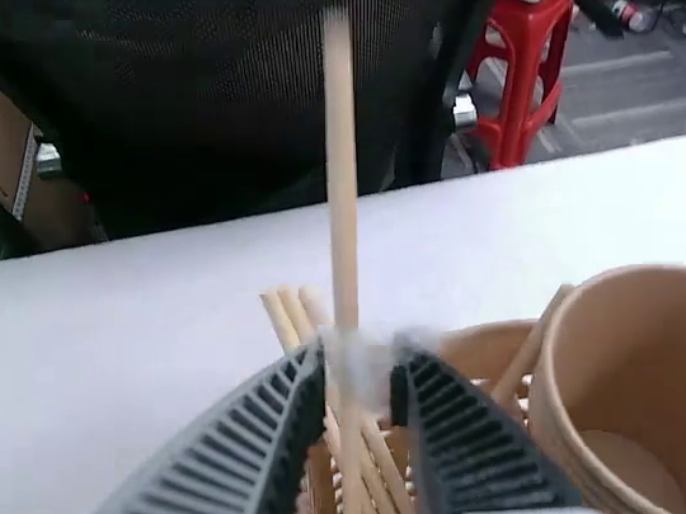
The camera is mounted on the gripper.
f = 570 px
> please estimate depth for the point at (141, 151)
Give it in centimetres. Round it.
around 53 centimetres
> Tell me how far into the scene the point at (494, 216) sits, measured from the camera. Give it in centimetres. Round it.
around 42 centimetres
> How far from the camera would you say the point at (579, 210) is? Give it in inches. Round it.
around 17 inches
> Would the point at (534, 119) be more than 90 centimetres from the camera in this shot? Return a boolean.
true
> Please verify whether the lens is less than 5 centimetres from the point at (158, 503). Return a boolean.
false
